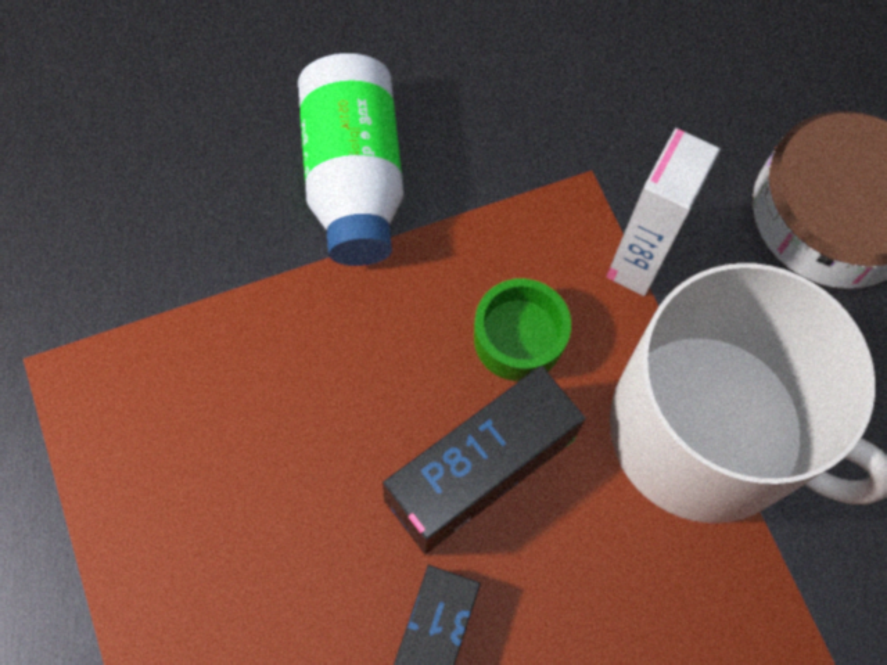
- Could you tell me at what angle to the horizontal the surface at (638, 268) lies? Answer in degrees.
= 90
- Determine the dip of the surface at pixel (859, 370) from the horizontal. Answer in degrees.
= 90
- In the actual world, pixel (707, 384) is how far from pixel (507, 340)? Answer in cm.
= 10
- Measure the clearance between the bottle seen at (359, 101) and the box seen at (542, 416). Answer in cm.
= 9
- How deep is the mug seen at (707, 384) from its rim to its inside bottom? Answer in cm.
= 8
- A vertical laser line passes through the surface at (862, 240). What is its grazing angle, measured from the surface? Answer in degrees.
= 90
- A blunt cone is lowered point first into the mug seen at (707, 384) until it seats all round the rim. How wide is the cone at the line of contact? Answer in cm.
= 9
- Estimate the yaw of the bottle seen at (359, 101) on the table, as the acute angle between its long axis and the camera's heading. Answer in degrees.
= 11
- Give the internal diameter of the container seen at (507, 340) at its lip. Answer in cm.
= 4
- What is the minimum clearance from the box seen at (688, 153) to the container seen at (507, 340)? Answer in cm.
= 3
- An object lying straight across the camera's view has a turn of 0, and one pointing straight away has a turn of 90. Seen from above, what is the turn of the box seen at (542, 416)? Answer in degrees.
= 38
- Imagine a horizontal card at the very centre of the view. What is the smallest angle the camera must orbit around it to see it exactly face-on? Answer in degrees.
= 21
